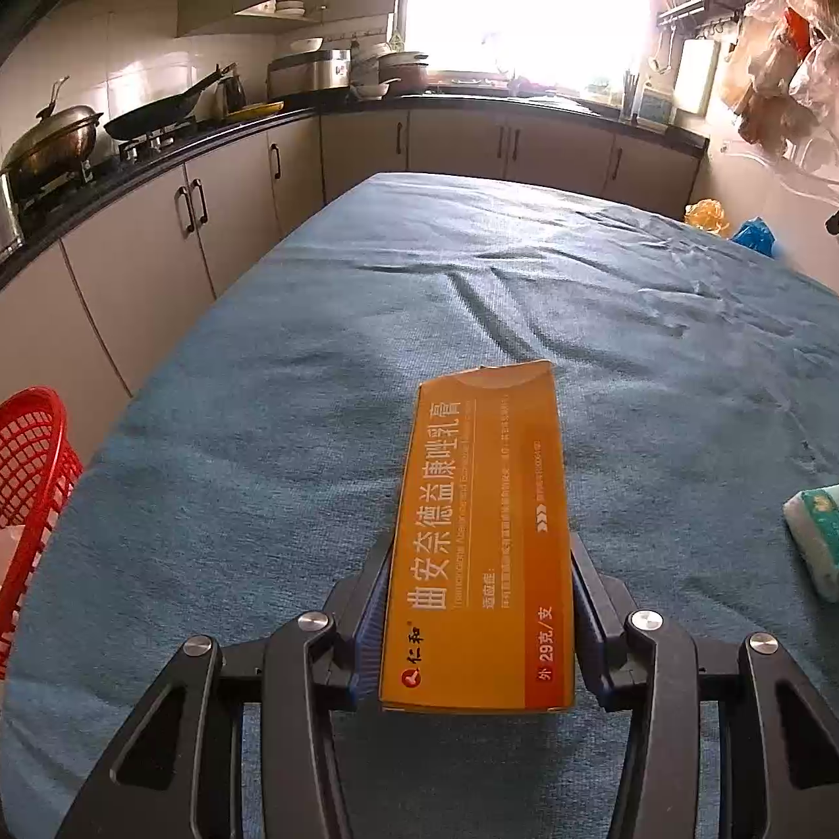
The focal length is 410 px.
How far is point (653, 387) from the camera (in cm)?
19.4
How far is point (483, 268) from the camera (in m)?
0.26
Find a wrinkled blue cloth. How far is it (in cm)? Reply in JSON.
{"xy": [718, 384], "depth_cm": 20.4}
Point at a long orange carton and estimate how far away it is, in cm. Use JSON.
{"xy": [481, 602], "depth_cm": 8.6}
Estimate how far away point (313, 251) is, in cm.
25.8
